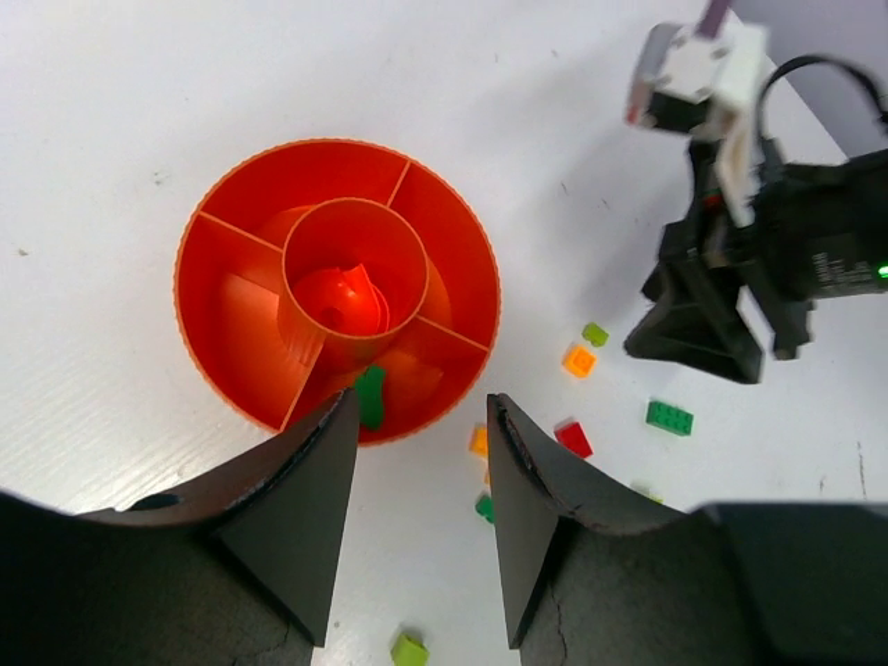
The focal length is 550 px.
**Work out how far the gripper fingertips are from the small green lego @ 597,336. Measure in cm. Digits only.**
26.4

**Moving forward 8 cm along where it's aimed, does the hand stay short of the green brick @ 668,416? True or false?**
true

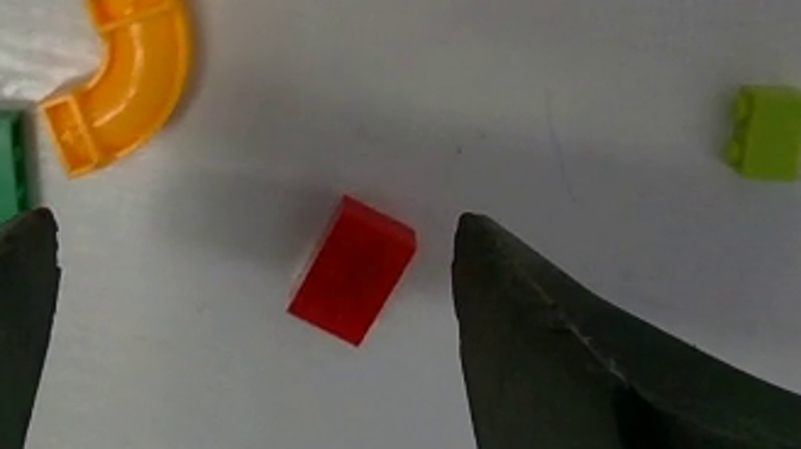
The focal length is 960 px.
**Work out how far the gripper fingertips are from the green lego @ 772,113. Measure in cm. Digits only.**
9.5

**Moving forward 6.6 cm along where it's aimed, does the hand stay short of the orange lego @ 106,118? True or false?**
false

